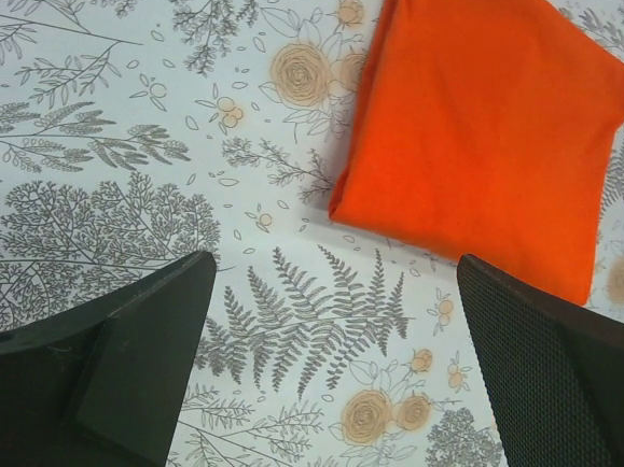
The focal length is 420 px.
From the fingertips, the distance to the orange cloth @ (491,107) comes to 0.198 meters.
